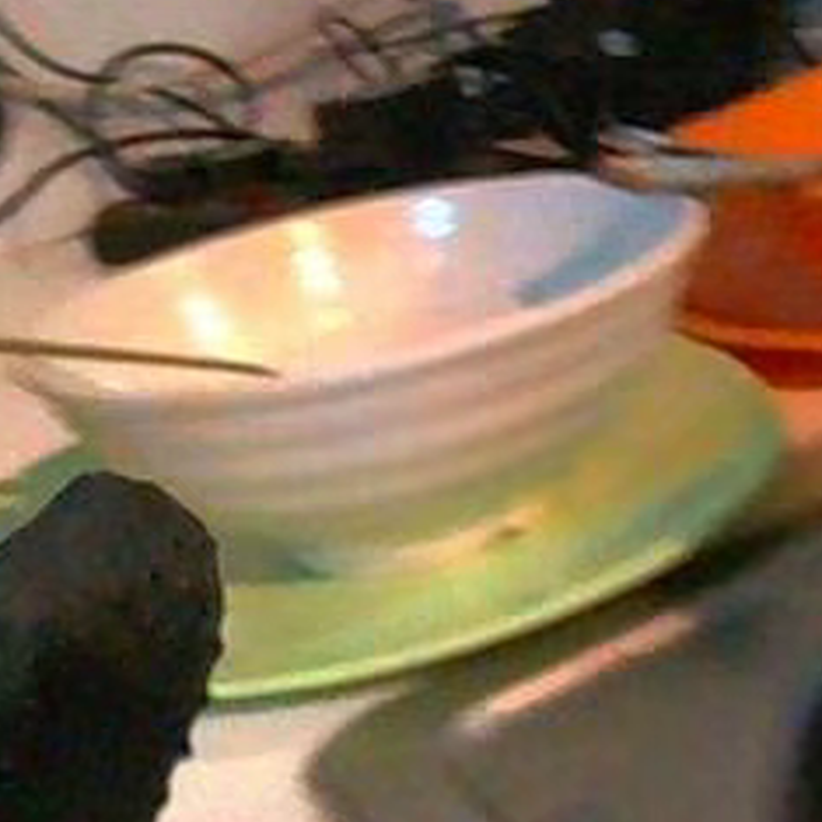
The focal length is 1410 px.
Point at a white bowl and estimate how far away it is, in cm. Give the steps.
Location: (323, 466)
Opposite edges: (83, 435), (665, 332)
Apparent size = √((665 - 83)² + (435 - 332)²) = 591 px
Real size ≈ 12.4 cm
Depth = focal length × real size / apparent size = 1410 × 12.4 / 591 = 29.6 cm
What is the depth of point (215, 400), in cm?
27.0
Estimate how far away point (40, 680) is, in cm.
7.2
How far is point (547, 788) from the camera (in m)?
0.248
